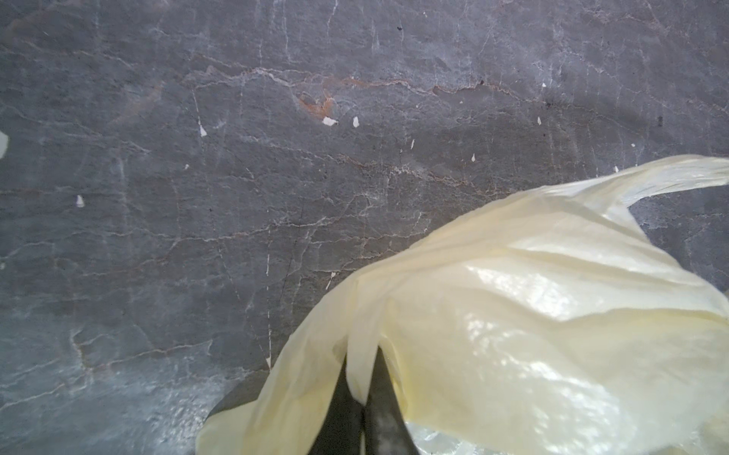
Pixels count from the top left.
| depth of the point at (338, 32) | 0.14m |
| farthest of the point at (636, 140) and the point at (113, 400) | the point at (636, 140) |
| more distant of the point at (549, 155) / the point at (155, 402) | the point at (549, 155) |
